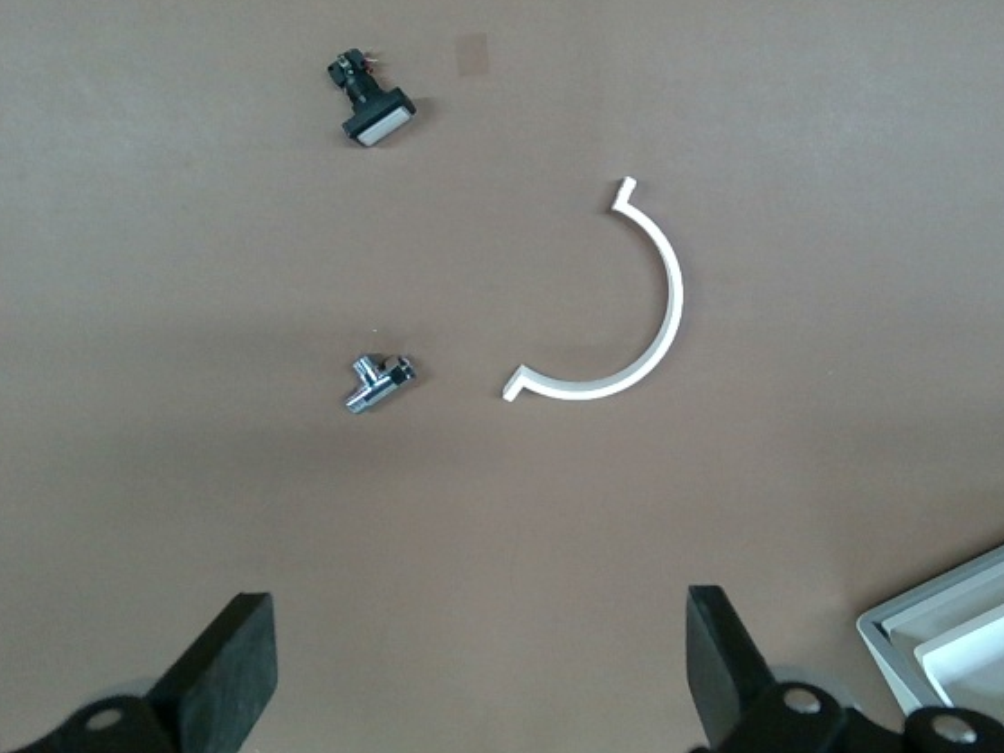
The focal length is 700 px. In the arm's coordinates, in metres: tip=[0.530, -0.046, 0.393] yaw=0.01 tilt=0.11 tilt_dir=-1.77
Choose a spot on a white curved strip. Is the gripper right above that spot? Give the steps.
White curved strip: at (525, 379)
Where the gripper would land: (526, 319)
Offset right in the picture ≈ -0.001 m
Offset up in the picture ≈ -0.046 m
Picture right, in the arm's axes = (cos(yaw), sin(yaw)) = (cos(0.01), sin(0.01)) = (1.000, 0.010)
Picture up, in the arm's axes = (-sin(yaw), cos(yaw)) = (-0.010, 1.000)
Move = offset right · picture right + offset up · picture up = -0.001 · (1.000, 0.010) + (-0.046) · (-0.010, 1.000) = (-0.001, -0.046) m
Target = tip + move = (0.530, -0.046) + (-0.001, -0.046) = (0.529, -0.092) m
Distance to move = √((-0.001)² + (-0.046)²) = 0.046 m
Lined up (within 0.02 m)? 0.046 ≥ 0.02, so no
